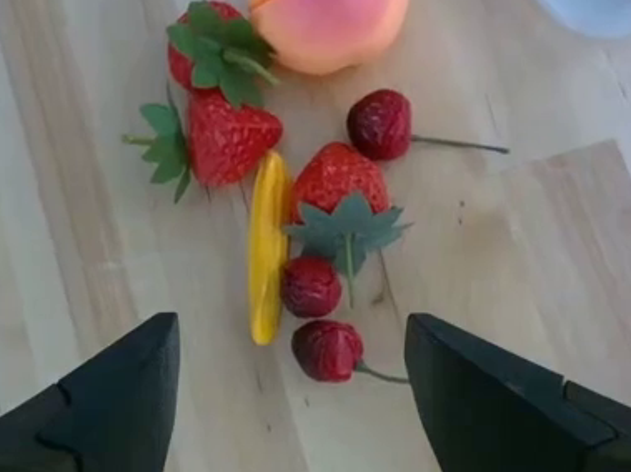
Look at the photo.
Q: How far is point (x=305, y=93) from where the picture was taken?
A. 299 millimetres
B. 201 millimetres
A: B
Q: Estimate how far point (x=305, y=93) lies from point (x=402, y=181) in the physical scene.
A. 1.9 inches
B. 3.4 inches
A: A
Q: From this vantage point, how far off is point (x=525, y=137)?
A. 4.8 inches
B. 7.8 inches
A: B
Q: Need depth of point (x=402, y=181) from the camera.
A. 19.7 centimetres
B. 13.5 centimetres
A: A
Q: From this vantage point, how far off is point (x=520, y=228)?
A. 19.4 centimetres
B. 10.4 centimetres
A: A
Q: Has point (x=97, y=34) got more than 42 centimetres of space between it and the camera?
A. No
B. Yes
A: A
